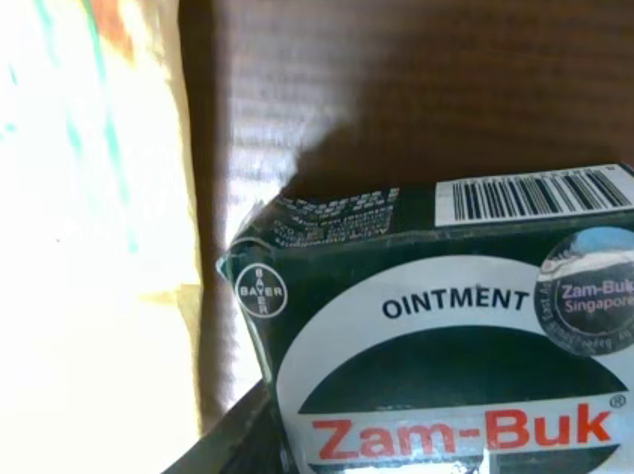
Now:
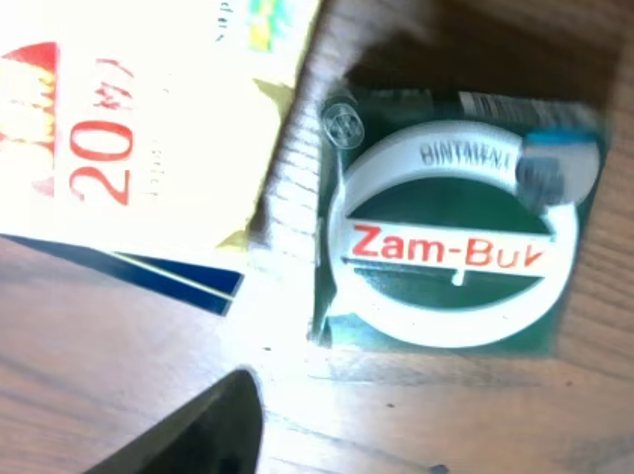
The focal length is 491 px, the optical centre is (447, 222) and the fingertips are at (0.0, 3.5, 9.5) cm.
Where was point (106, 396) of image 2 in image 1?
out of view
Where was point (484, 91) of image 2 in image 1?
[474, 171]
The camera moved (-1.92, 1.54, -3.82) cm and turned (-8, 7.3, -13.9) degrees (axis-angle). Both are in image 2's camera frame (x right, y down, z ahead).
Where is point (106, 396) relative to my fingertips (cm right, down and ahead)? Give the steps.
In image 1: out of view, so can't triangulate
Estimated depth ≈ 18.2 cm
Right of the camera ≈ -12.8 cm
Down from the camera ≈ 6.6 cm
Offset = (right, down, depth) − fingertips = (-12.8, 6.6, 18.2) − (0.0, 3.5, 9.5) = (-12.8, 3.1, 8.7) cm
Is that point where the fingertips would close? no
